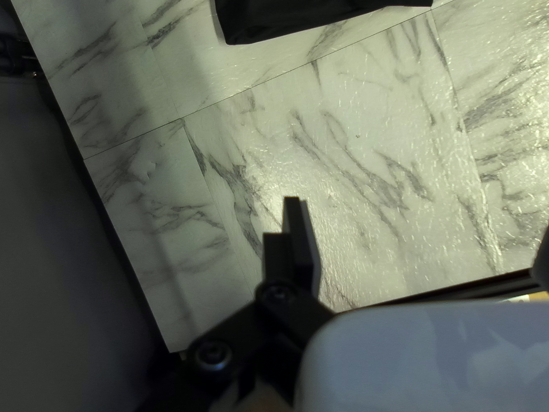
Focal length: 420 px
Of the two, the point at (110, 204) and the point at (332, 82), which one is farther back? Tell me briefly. Looks like the point at (110, 204).
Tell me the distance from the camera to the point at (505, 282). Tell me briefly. Roughly 502 mm.
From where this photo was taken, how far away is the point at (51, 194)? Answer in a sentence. That's 520 mm.
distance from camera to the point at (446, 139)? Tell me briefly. Close to 477 mm.
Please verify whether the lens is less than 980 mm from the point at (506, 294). Yes
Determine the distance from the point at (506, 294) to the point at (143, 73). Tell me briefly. 511 mm or so.
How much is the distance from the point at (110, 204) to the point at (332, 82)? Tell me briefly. 337 mm
